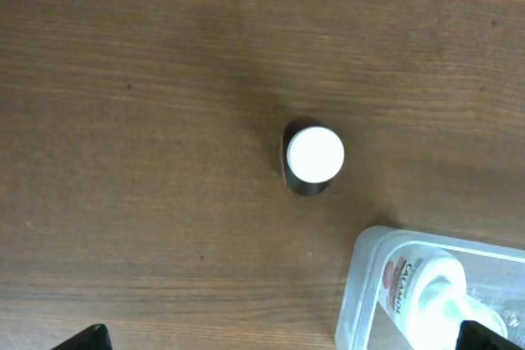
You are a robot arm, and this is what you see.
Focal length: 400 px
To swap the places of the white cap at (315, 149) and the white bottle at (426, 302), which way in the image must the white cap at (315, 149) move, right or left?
right
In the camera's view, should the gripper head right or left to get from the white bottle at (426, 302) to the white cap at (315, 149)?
left
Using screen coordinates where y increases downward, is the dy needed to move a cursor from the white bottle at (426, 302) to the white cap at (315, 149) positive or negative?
negative
